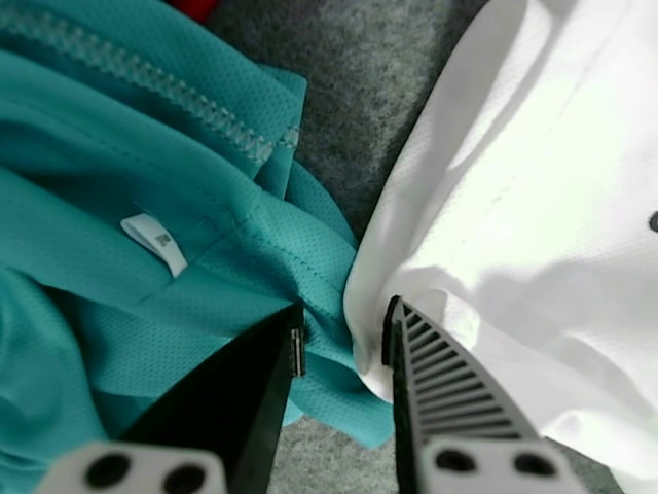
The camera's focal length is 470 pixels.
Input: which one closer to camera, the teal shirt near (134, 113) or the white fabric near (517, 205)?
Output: The closer one is the teal shirt.
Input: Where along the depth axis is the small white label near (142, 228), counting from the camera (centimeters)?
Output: About 10.9 cm from the camera.
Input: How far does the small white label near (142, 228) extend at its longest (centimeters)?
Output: That's around 1.8 cm.
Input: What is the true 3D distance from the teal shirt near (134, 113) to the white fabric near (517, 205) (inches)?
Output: About 3.8 in apart.
